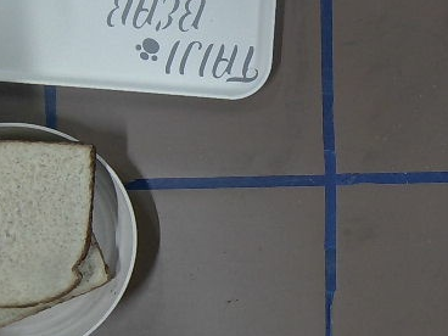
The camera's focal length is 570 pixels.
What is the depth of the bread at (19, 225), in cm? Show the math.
Real size ≈ 13.9 cm
Edge pixels: (19, 140), (19, 306)
Apparent size = 306 - 140 = 166 px
Distance from the camera = focal length · real size / apparent size = 570 · 13.9 / 166 = 47.7 cm
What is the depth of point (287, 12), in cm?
49.2
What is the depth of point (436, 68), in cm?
49.8
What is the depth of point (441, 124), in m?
0.502
